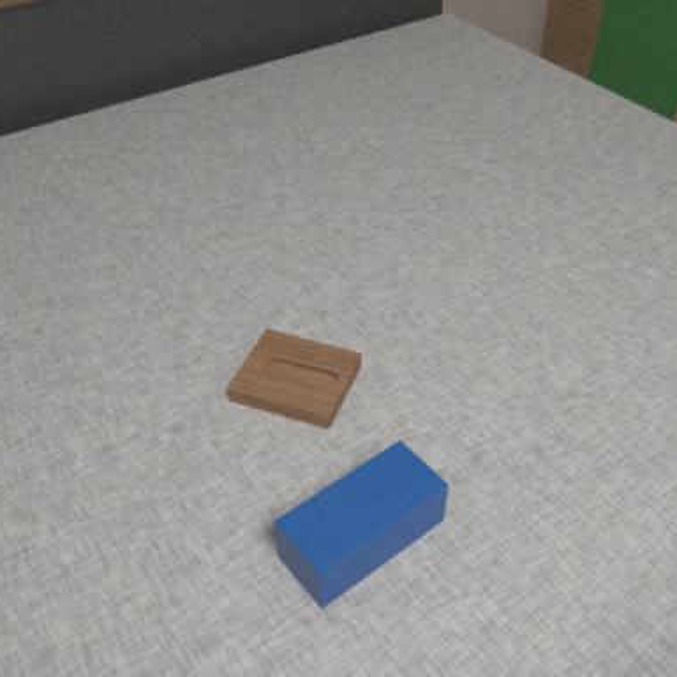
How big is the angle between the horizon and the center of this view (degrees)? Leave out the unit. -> 43
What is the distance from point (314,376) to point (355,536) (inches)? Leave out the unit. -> 6
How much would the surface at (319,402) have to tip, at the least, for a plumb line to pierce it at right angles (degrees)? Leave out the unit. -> 1
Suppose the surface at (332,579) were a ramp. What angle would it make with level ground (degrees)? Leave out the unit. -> 89
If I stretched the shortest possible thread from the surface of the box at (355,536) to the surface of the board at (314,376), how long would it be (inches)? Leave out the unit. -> 2
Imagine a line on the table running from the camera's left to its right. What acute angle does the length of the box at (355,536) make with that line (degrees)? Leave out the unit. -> 38
